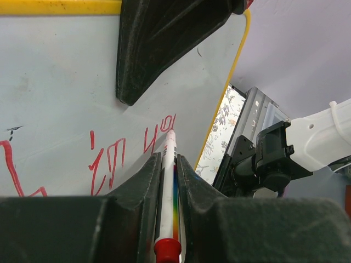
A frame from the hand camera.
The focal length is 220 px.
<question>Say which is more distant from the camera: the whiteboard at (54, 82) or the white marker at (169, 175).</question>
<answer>The white marker is further.</answer>
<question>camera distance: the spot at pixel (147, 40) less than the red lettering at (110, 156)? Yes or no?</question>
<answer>yes</answer>
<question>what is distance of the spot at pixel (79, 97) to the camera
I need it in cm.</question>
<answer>Somewhere near 10.6 centimetres.</answer>
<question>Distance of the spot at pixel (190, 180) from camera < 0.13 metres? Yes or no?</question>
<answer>yes</answer>
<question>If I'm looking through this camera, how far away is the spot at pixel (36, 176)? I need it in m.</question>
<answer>0.112 metres or so.</answer>
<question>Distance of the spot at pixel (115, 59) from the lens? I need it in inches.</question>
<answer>Maybe 4.4 inches.</answer>
